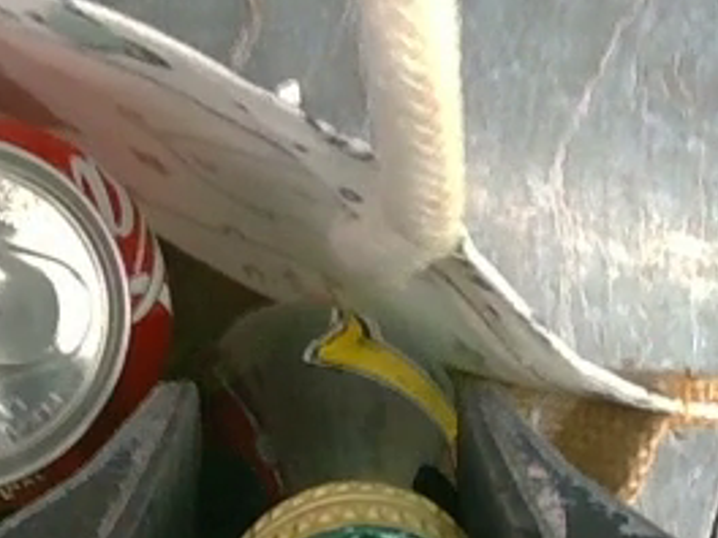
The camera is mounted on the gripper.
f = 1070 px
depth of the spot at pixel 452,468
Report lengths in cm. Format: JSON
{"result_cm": 14.5}
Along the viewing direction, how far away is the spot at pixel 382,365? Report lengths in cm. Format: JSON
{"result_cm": 15.8}
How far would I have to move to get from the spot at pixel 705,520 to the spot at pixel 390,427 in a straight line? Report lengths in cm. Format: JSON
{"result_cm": 18.5}
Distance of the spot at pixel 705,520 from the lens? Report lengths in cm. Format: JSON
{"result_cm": 30.0}
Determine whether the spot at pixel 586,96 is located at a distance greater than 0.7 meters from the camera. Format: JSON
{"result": false}
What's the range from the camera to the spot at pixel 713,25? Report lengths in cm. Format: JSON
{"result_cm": 30.5}
